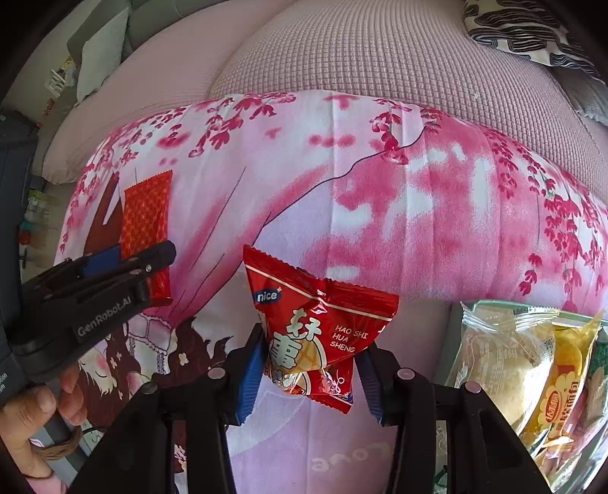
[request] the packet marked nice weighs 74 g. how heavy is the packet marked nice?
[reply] it weighs 74 g.
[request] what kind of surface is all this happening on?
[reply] it's on a pink and white printed cloth, with a sofa behind it.
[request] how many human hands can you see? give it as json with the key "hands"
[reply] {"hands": 1}
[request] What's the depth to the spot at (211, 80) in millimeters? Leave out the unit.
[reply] 245
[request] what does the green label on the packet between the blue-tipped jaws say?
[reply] the label is blue, not green, and says nice
